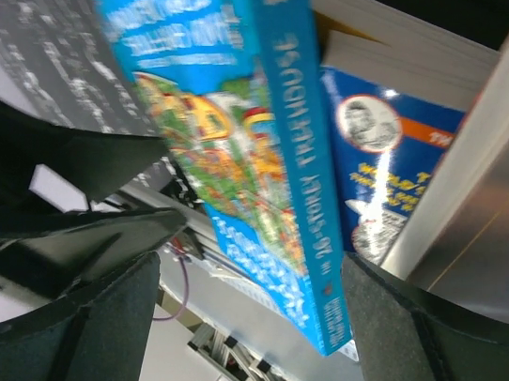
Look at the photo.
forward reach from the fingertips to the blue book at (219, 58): 1.8 inches
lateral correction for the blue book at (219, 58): left by 0.4 inches
